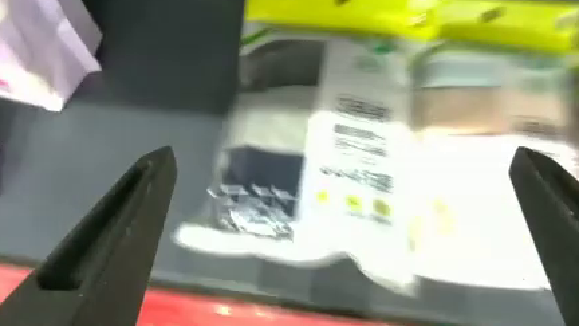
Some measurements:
How far does the camera sit from the green-header bags at (347, 138)?
A. 3.5 cm B. 7.1 cm C. 29.0 cm D. 14.3 cm
=> C. 29.0 cm
Report the depth value at the point at (402, 293).
A. 27.9 cm B. 52.3 cm
=> A. 27.9 cm
How far away from the viewer does the point at (65, 66) sit?
A. 21.4 cm B. 35.4 cm
=> B. 35.4 cm
What distance is the point at (379, 197) from the camera at?
A. 7.3 cm B. 11.3 cm C. 17.6 cm D. 27.4 cm
=> D. 27.4 cm
How far from the green-header bags at (347, 138) is the point at (65, 66)?
A. 200.1 cm B. 23.2 cm C. 97.5 cm D. 47.5 cm
=> B. 23.2 cm
Which is more close to camera, the point at (331, 75) or the point at (507, 228)?
A. the point at (507, 228) B. the point at (331, 75)
=> A. the point at (507, 228)
Camera-to-point at (461, 26) range?
A. 18.3 cm B. 70.3 cm C. 9.3 cm D. 35.9 cm
=> D. 35.9 cm
Camera-to-point at (349, 267) range?
A. 52.8 cm B. 28.8 cm
=> B. 28.8 cm
